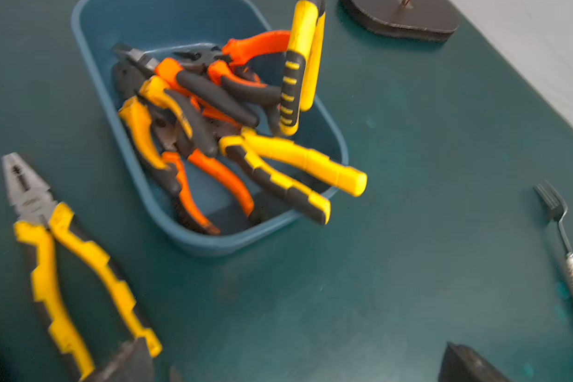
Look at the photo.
The gripper tips — how far from the pliers at pixel (47, 223)?
Answer:
around 21.6 cm
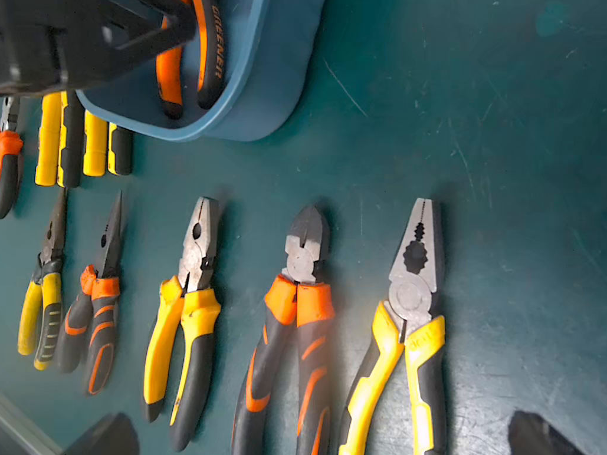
The gripper tips — how far from the yellow pliers at pixel (187, 305)?
Answer:
around 18.9 cm
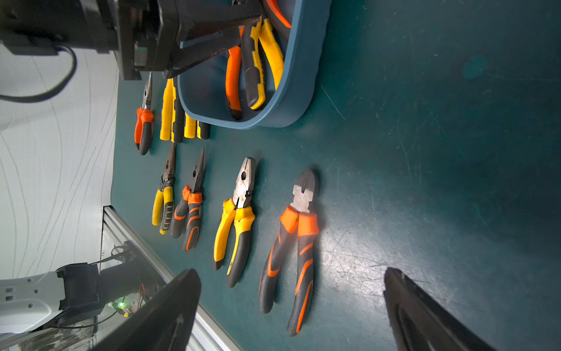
The gripper tips — how far from the yellow pliers at pixel (238, 213)?
Answer:
around 16.1 cm
